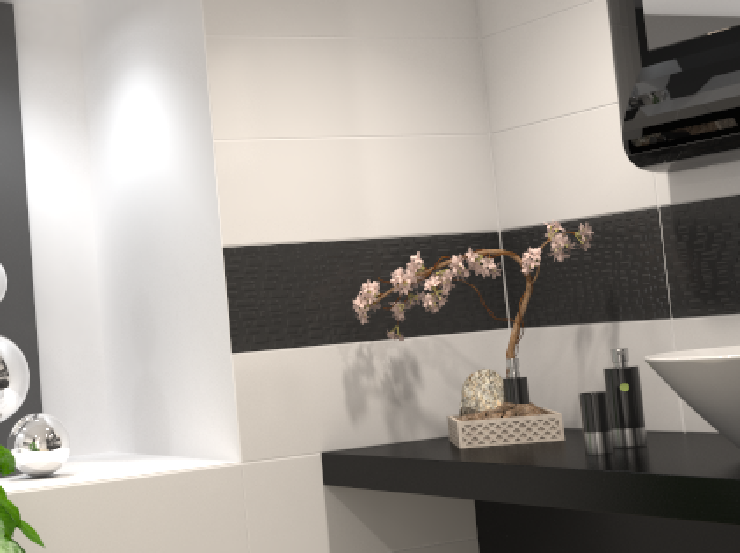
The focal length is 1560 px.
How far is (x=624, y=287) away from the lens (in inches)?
162

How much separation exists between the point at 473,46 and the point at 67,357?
5.01 feet

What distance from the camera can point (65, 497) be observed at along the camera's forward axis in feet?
12.4

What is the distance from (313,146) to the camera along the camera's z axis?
4.22m

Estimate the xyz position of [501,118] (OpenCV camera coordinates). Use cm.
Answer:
(37, -45, 449)

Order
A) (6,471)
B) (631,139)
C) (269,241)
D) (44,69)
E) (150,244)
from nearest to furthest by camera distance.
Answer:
1. (6,471)
2. (631,139)
3. (269,241)
4. (150,244)
5. (44,69)

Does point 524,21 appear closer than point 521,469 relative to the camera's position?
No

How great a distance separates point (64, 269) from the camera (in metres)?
4.70

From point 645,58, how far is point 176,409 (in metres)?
1.62

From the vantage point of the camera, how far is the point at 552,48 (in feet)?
14.1

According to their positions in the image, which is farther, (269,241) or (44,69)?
(44,69)

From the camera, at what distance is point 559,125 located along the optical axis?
429cm

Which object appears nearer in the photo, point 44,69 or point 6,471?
point 6,471

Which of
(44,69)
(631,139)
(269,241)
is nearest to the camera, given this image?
(631,139)

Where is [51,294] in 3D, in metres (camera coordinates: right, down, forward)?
(-0.96, 0.06, 4.67)

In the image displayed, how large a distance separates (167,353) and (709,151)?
1.59m

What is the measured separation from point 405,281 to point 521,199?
501 mm

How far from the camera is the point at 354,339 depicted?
4.25m

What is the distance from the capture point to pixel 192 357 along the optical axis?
4.24 metres

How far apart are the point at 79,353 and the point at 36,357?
0.51 ft

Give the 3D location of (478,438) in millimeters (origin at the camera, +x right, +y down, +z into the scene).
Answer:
(267, 401, 3994)

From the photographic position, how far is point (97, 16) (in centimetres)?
465

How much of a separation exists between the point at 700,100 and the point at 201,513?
1.58 metres
